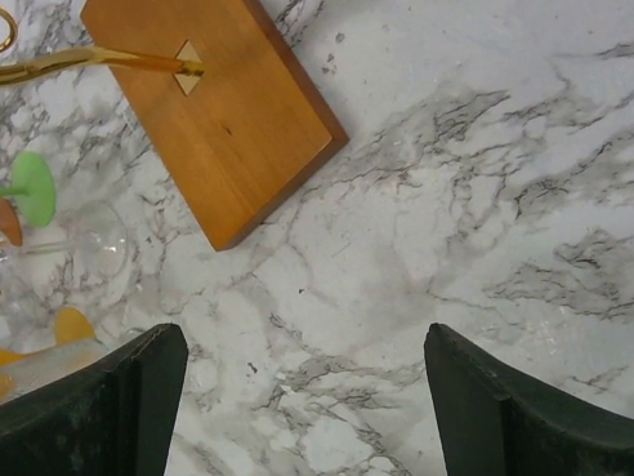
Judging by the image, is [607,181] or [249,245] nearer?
[607,181]

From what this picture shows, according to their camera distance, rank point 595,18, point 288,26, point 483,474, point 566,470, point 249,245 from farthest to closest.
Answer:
1. point 249,245
2. point 288,26
3. point 595,18
4. point 483,474
5. point 566,470

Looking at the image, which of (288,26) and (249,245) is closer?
(288,26)

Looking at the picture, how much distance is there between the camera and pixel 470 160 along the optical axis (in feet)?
0.856

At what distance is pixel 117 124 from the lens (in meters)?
0.414

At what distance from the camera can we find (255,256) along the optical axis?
0.353 meters

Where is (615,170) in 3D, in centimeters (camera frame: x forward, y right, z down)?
(22.5, 13.4, -3.0)

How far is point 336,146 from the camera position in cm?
29.4

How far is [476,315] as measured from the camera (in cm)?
27.0

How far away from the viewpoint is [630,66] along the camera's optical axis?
21.7 cm

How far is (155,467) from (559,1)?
24.5 centimetres

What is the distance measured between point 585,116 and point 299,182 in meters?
0.157

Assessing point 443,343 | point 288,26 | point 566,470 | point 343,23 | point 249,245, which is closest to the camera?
point 566,470

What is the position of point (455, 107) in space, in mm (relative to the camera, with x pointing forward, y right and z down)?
(262, 71, -66)

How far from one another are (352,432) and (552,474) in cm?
28.3

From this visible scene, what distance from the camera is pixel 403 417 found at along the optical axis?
0.305 meters

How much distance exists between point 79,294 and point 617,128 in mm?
461

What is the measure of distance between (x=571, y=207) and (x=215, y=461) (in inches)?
13.25

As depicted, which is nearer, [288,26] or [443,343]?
[443,343]

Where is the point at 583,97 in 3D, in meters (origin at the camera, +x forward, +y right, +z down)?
(0.229, 0.120, -0.063)

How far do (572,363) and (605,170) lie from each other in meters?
0.094

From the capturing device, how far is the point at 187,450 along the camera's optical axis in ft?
1.415

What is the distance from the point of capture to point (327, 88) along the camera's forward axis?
302 millimetres
